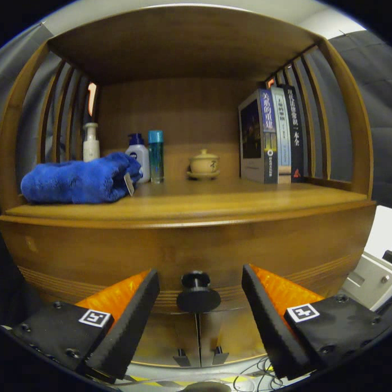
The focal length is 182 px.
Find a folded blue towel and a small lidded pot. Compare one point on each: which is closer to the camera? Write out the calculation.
Folded blue towel: at (81, 180), depth ≈ 19.6 cm
Small lidded pot: at (204, 164), depth ≈ 44.8 cm
Comparison: 19.6 < 44.8
Closer to the camera: folded blue towel
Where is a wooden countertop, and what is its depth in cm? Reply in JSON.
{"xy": [227, 203], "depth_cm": 20.4}
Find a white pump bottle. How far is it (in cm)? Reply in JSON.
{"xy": [90, 142], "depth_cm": 41.4}
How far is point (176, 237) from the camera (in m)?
0.162
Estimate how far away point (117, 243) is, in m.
0.160
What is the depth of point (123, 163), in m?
0.273
